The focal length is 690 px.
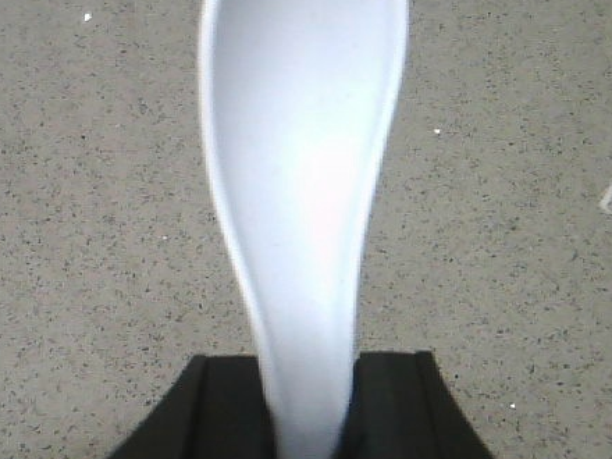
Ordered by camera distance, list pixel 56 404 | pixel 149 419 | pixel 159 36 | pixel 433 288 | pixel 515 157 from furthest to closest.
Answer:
pixel 159 36 > pixel 515 157 > pixel 433 288 > pixel 56 404 > pixel 149 419

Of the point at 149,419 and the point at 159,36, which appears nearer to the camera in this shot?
the point at 149,419

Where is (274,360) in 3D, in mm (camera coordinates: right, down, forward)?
(-5, 20, 102)

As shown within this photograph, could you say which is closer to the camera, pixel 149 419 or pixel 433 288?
pixel 149 419

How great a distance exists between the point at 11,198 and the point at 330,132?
37.3 cm

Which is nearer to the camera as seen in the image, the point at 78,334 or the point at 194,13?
the point at 78,334

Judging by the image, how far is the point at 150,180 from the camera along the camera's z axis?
44.4 cm

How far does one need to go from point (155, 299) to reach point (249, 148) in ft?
1.006

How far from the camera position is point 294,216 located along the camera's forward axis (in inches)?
4.34

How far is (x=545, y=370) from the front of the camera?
15.03 inches

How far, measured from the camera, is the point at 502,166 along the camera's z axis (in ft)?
1.487

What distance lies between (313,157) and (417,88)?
39.2 cm

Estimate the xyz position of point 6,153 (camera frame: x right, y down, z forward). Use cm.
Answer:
(-19.6, -5.0, 45.3)

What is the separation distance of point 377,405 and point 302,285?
2.1 cm

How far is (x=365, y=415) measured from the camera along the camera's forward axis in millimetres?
96

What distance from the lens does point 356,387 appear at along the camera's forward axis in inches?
4.13

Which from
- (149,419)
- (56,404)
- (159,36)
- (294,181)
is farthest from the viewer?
(159,36)

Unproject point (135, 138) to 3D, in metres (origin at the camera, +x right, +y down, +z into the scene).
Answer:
(-0.114, -0.061, 0.461)

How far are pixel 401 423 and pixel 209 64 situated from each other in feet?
0.201

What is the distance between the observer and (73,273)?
16.12 inches

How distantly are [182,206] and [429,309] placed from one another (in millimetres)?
165

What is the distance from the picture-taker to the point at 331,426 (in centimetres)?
10.4

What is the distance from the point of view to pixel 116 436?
36.2 centimetres
